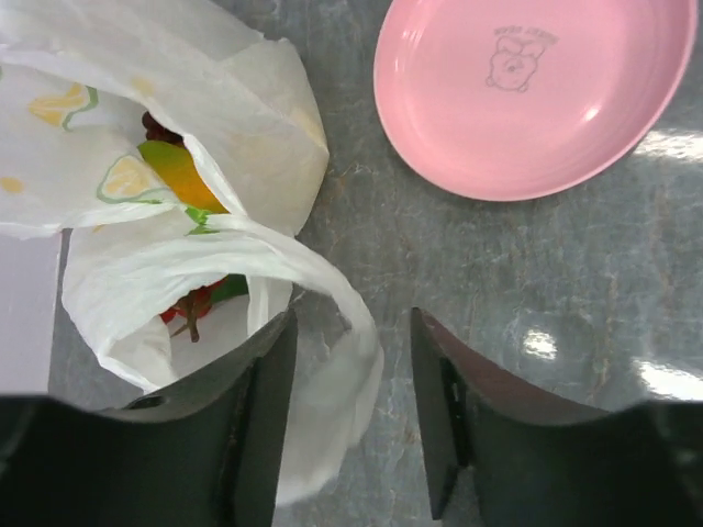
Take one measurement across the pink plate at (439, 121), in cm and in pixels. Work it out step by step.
Real size ≈ 18.8 cm
Edges: (376, 101), (669, 101)
Size in the image = 669 - 376 = 293 px
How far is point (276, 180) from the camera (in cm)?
27.7
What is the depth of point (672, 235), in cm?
27.2
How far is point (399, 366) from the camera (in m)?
0.36
